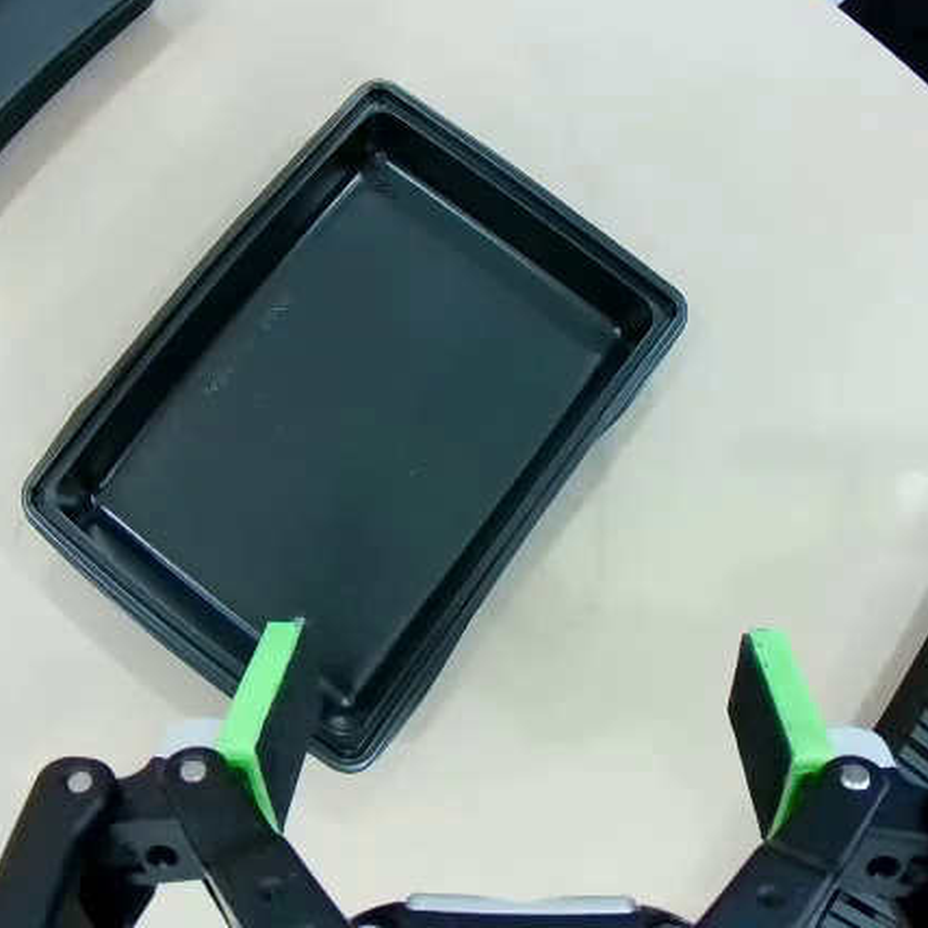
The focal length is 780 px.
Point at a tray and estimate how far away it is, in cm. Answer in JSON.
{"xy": [356, 406], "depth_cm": 26.2}
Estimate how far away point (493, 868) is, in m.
0.245
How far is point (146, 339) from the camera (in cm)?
22.5
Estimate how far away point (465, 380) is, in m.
0.269
